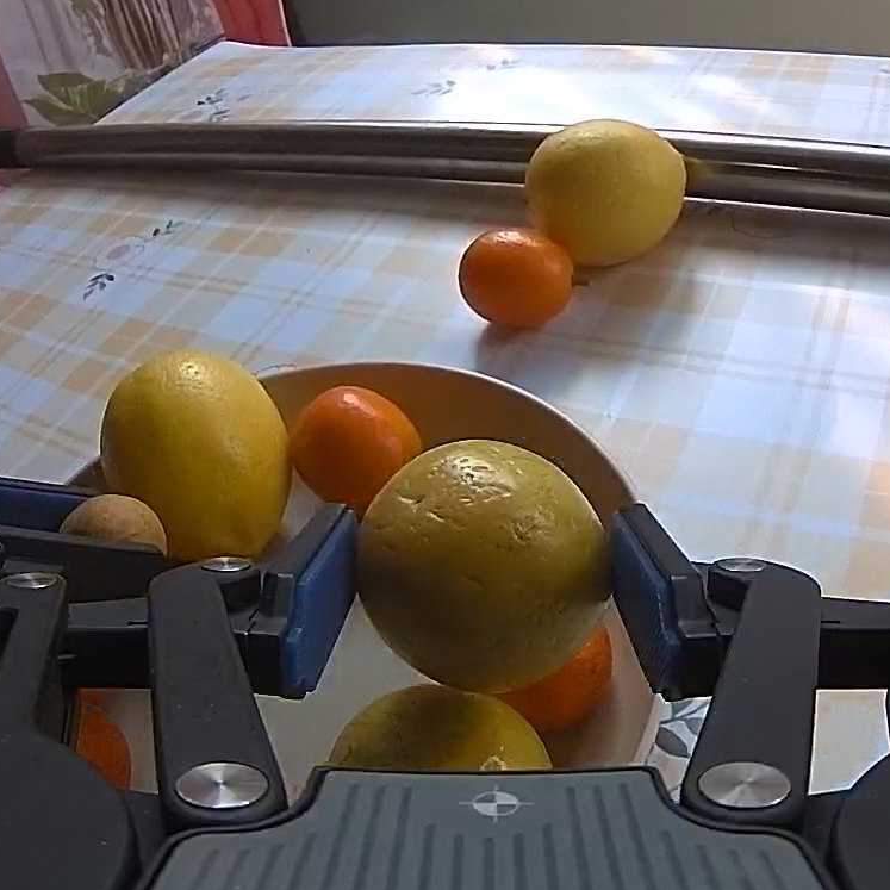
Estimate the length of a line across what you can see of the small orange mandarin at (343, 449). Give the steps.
Real size ≈ 3.4 cm
Edges: (308, 487), (389, 401)
Size in pixels = √((389 - 308)² + (487 - 401)²) = 118 px
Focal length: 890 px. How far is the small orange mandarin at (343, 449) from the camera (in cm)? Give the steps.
Depth = focal length × real size / size in pixels = 890 × 3.4 / 118 = 25.6 cm
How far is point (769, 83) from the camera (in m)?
0.46
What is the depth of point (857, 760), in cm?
17.0
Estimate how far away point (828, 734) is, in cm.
17.6
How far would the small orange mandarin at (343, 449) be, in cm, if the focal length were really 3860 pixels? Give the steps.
Depth = focal length × real size / size in pixels = 3860 × 3.4 / 118 = 111.2 cm
